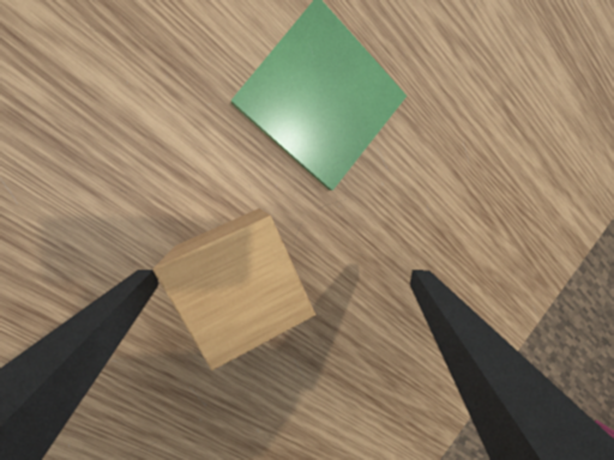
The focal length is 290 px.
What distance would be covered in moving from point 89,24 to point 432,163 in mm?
181

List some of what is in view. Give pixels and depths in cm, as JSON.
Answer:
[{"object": "block", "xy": [234, 286], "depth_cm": 11.0}, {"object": "tile", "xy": [320, 95], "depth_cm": 14.8}]

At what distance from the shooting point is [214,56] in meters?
0.138

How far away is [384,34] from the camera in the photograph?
0.517 feet

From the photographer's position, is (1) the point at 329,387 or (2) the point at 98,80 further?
(1) the point at 329,387

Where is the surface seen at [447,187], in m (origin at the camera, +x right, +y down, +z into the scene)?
(0.087, -0.026, 0.180)

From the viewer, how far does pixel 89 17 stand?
0.124m

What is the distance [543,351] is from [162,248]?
1.625m

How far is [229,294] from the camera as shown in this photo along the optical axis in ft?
0.360

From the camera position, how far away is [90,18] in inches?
4.90

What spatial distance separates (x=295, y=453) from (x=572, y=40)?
0.314m

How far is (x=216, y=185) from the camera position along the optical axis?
14.6cm

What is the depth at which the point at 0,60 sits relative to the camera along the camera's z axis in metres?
0.119

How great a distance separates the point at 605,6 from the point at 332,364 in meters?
0.290

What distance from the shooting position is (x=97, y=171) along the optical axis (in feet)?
0.435

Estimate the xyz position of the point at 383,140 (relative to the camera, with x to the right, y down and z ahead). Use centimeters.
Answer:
(4.3, -5.0, 16.6)

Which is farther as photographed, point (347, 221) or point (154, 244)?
point (347, 221)
